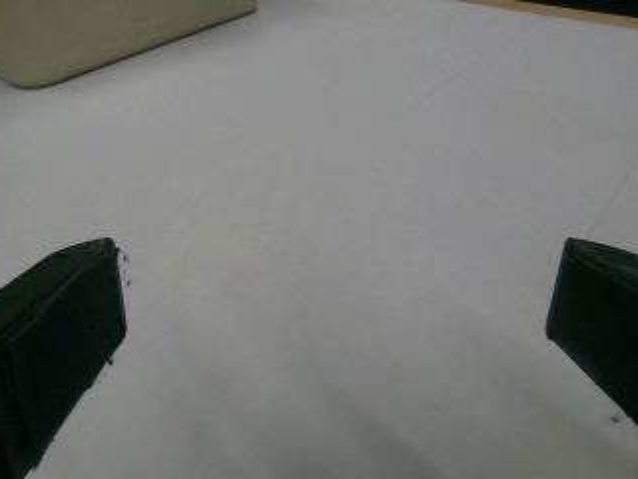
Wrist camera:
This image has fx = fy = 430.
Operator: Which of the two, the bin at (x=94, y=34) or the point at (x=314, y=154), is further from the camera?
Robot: the bin at (x=94, y=34)
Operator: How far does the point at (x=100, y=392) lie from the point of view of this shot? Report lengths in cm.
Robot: 13.9 centimeters
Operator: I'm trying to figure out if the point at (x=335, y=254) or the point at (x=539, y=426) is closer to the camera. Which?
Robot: the point at (x=539, y=426)
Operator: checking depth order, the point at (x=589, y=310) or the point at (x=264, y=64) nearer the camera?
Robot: the point at (x=589, y=310)
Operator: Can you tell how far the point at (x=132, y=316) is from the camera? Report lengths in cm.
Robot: 16.1 centimeters
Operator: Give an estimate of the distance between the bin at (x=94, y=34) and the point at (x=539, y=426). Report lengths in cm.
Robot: 36.5 centimeters
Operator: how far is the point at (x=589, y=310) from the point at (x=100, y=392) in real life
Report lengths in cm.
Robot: 14.0 centimeters
